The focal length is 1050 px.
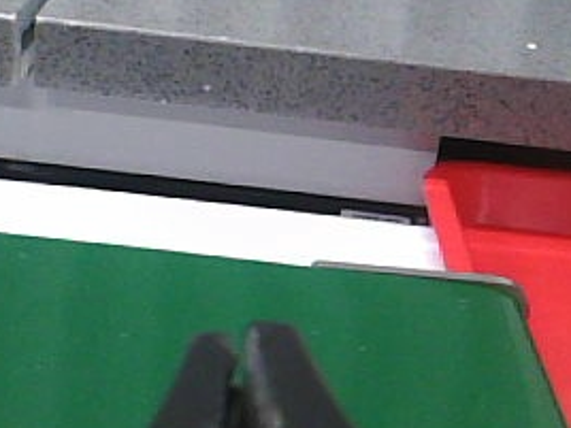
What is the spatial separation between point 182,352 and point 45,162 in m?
0.272

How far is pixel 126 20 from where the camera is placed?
0.534 meters

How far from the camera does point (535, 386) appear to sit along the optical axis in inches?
13.41

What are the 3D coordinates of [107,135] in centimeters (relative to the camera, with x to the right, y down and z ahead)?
(-9.7, -4.3, 56.4)

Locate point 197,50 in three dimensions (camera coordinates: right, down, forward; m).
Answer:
(-0.045, -0.083, 0.523)

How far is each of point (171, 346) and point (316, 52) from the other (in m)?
0.231

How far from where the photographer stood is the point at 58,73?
53.0 centimetres

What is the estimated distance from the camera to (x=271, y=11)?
1.878 feet

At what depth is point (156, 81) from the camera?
531 millimetres

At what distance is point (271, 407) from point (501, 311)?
0.292 metres

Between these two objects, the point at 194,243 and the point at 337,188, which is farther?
the point at 337,188

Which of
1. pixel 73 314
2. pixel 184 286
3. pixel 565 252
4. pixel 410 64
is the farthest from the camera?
pixel 565 252

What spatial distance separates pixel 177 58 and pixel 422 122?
0.129 metres

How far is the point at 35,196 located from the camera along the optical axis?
1.807ft

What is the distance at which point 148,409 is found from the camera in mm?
305

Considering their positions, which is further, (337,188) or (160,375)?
(337,188)

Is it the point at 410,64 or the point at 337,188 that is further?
the point at 337,188

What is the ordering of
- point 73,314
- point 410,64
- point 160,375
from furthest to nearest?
1. point 410,64
2. point 73,314
3. point 160,375

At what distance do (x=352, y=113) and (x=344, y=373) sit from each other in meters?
0.229

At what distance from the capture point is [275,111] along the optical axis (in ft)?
1.760

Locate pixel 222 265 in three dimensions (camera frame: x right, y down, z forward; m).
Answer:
(-0.023, 0.018, 0.379)

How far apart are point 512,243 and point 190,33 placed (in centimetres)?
20.2

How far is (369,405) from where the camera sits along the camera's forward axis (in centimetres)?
32.0
